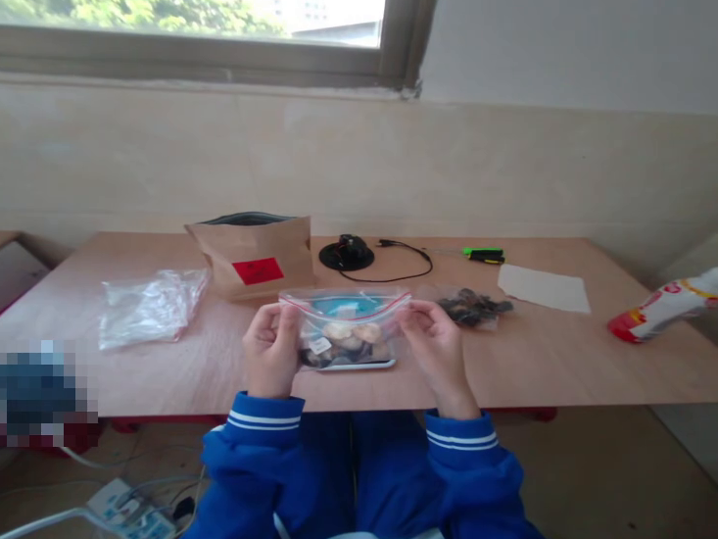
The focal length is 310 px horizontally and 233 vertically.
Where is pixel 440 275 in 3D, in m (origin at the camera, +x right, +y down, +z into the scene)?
(0.176, 0.018, 0.675)

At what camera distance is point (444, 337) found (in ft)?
1.017

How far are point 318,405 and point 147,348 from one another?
296 millimetres

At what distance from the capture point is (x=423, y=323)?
0.333 m

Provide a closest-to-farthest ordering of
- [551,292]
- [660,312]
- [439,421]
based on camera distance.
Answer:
[439,421]
[660,312]
[551,292]

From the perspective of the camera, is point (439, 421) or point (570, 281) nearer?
point (439, 421)

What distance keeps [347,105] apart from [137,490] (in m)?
1.221

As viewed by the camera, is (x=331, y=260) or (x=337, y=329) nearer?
(x=337, y=329)

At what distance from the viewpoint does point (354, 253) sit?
69.2 cm

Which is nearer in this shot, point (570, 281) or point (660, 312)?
point (660, 312)

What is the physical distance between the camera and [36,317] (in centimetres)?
52.1

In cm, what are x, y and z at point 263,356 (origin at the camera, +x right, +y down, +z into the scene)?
(-9.1, 11.1, 29.4)

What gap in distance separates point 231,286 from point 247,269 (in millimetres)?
71

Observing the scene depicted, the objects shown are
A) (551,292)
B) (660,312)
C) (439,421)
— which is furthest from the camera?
(551,292)

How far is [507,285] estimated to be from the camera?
2.155ft

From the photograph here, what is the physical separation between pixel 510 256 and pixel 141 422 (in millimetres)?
1164

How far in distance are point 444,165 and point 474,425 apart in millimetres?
592

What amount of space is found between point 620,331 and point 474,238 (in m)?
0.387

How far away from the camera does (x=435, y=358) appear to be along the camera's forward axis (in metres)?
0.297

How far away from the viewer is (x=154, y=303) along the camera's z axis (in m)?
0.537

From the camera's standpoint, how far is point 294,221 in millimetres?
462

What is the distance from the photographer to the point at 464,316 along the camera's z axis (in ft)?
1.763

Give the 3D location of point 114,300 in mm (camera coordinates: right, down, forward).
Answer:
(-414, 70, 526)
